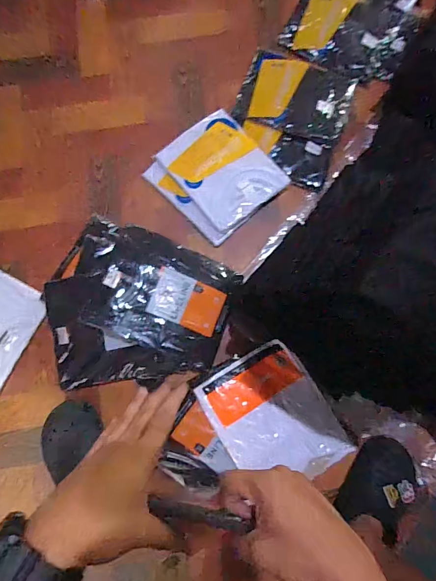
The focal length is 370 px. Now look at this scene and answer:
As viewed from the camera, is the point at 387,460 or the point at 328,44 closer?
the point at 387,460

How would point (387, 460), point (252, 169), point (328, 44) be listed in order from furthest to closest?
point (328, 44), point (252, 169), point (387, 460)

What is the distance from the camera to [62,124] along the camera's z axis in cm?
83.7

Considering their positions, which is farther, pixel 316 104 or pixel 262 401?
pixel 316 104

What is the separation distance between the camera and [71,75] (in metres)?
0.858

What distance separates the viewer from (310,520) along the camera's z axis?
294 mm

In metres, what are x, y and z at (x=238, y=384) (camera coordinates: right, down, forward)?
(0.041, 0.183, 0.712)

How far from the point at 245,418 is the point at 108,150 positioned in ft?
2.122

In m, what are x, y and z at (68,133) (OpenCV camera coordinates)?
(-0.339, -0.358, 0.833)

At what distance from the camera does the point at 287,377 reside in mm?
721

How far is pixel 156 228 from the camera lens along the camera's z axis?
785 millimetres

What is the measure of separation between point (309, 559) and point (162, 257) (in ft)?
1.801

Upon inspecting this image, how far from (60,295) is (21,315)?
9.4cm

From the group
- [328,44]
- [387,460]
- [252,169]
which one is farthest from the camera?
[328,44]

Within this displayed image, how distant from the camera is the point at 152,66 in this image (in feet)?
2.874

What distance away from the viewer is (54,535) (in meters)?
0.239

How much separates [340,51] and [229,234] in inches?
20.39

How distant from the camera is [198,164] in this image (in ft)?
2.613

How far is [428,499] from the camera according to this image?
70.4cm

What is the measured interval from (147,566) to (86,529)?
61.8cm

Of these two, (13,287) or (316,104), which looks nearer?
(13,287)

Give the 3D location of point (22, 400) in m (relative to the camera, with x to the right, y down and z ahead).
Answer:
(-0.391, 0.220, 0.735)

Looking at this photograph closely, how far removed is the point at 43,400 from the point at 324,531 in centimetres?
63.1
